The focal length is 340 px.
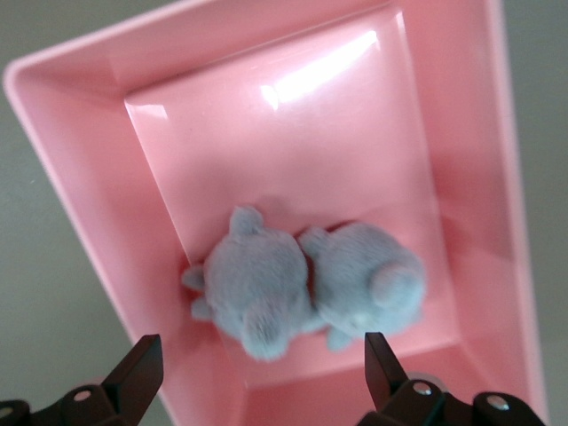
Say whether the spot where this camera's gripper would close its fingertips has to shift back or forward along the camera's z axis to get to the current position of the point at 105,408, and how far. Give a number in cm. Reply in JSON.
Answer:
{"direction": "back", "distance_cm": 6.6}

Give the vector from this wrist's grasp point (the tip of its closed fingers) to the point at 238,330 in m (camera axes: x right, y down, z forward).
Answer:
(-0.023, 0.023, 0.080)

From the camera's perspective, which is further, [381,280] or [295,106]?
[295,106]

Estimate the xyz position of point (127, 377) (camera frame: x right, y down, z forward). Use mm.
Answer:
(-54, 56, 116)

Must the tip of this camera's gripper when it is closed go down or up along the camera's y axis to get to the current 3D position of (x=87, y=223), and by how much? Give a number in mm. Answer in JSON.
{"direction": "up", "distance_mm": 55}

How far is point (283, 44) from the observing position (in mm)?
247

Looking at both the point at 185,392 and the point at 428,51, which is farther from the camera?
the point at 185,392

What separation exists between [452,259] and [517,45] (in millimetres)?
167

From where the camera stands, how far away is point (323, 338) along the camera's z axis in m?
0.324

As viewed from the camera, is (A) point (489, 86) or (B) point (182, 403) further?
(B) point (182, 403)

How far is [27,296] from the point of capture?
317mm

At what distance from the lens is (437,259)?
296 millimetres

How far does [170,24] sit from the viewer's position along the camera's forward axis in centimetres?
17.2

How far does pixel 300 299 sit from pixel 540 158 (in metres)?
0.220

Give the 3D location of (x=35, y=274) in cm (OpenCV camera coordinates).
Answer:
(-22.9, 5.5, 31.0)

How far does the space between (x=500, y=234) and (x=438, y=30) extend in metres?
0.128

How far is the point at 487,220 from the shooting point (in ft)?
0.703

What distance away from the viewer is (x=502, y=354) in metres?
0.248

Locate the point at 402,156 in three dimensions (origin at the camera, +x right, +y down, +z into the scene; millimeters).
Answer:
(92, -46, 271)

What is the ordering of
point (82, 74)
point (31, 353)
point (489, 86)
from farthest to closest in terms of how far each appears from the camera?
point (31, 353), point (82, 74), point (489, 86)

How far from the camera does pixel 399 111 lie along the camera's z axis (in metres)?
0.260

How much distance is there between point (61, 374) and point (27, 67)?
30.8 centimetres

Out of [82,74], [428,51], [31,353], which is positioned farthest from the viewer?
[31,353]

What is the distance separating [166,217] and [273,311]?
5.05 inches

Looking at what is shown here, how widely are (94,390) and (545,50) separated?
0.334 meters

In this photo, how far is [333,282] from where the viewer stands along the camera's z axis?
24.3 cm

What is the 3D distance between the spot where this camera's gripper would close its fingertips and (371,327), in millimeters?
101
